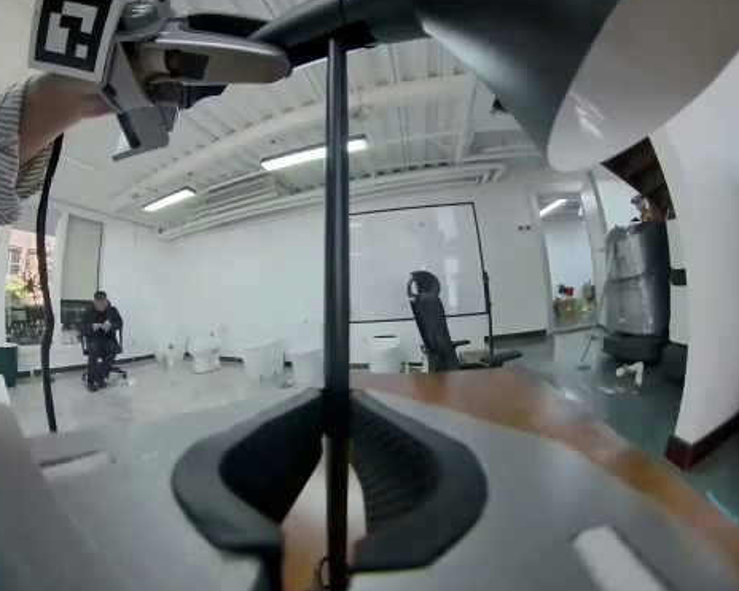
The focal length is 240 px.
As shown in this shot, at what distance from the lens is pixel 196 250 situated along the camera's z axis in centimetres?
382.3

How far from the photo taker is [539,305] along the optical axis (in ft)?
10.273

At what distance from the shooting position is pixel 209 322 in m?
3.771

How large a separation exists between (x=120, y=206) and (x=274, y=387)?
3892mm

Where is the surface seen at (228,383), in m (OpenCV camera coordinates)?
(-1.821, 1.200, 2.776)

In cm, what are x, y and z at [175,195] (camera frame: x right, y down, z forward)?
(-263.6, -134.9, 248.2)

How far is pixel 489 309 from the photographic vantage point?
5.978 feet

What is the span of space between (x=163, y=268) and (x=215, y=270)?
158.2 centimetres

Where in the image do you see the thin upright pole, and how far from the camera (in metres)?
[336,230], 0.101 metres

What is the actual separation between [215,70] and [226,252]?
14.453 ft

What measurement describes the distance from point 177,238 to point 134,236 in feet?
2.918

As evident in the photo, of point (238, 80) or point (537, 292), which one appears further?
point (537, 292)

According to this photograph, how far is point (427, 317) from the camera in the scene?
4.893ft

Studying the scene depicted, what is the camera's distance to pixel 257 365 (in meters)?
2.896

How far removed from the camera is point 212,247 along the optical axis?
148.44 inches

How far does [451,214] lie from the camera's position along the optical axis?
1.871 m

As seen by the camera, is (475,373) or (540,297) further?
(540,297)

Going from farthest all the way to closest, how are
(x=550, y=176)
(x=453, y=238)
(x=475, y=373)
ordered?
1. (x=550, y=176)
2. (x=453, y=238)
3. (x=475, y=373)
